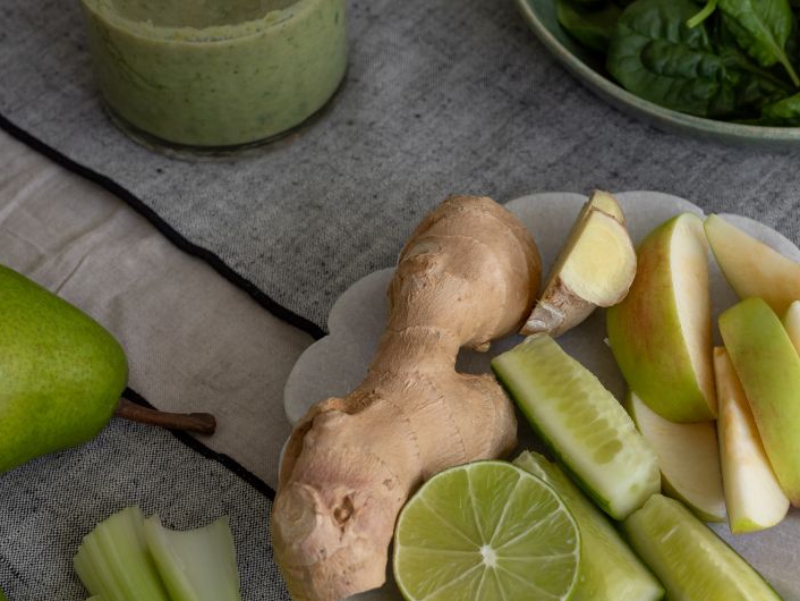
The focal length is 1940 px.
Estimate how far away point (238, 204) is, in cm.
69.5
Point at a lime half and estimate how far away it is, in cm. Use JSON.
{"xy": [486, 553], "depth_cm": 55.4}
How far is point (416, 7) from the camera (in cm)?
76.1
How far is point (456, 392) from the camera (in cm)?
58.5
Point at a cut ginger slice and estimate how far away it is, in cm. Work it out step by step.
Position in the image: (586, 269)
Opposite edges: (550, 335), (620, 208)
Size in pixels = sqrt((620 - 550)**2 + (335 - 208)**2) = 145 px
Real size ~ 4.6 cm
Depth = focal length * real size / size in pixels = 1940 * 4.6 / 145 = 61.5 cm
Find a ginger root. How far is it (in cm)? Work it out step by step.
Position in the image: (405, 399)
Opposite edges: (295, 600), (507, 212)
Size in pixels = sqrt((507 - 295)**2 + (600 - 212)**2) = 442 px
Real size ~ 13.2 cm
Depth = focal length * real size / size in pixels = 1940 * 13.2 / 442 = 57.9 cm
